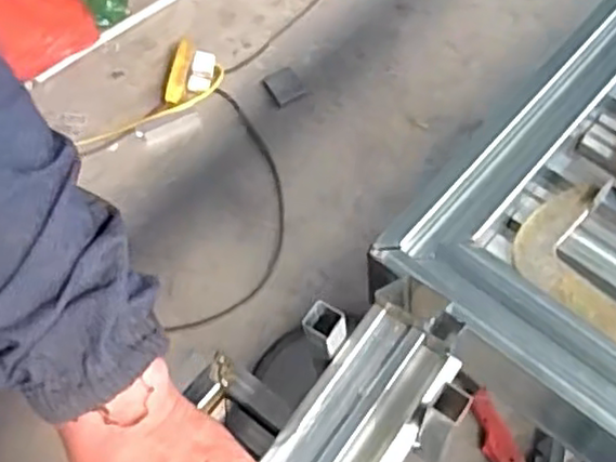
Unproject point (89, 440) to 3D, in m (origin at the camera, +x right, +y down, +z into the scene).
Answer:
(-0.114, 0.111, 0.394)

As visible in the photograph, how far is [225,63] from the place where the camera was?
166.9cm

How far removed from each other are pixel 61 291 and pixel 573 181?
17.18 inches

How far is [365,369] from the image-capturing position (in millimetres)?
465

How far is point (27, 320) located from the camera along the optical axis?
37.7 cm

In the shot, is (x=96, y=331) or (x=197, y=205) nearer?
(x=96, y=331)

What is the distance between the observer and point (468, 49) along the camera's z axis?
1.63 metres

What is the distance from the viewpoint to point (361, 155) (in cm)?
153.6

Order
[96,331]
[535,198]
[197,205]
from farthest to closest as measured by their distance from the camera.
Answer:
[197,205], [535,198], [96,331]

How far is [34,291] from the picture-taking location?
380mm

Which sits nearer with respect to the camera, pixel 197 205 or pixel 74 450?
pixel 74 450

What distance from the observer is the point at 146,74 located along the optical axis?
1664mm

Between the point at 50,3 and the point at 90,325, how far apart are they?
1.48m

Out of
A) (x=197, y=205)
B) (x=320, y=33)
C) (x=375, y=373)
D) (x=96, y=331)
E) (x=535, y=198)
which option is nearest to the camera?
(x=96, y=331)

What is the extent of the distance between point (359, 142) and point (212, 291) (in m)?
0.44

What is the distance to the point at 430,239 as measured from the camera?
1.885ft

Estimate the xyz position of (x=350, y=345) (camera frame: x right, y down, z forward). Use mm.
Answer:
(28, 74, 467)

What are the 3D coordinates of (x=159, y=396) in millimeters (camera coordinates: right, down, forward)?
(-81, 93, 413)

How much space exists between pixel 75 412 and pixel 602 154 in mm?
485

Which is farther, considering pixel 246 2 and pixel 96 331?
pixel 246 2

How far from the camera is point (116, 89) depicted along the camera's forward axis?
5.412ft

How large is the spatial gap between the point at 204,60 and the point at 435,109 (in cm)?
50.6

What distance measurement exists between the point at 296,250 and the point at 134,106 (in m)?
0.49
